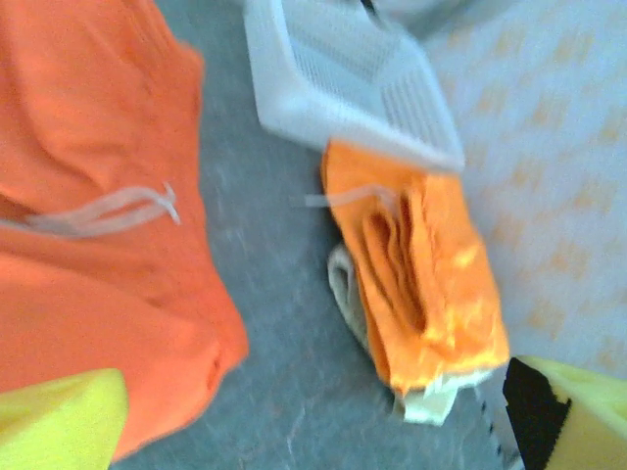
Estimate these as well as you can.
1. you're the gripper. is the blurred drawstring less than 0.4 metres from your fingertips?
[A] No [B] Yes
B
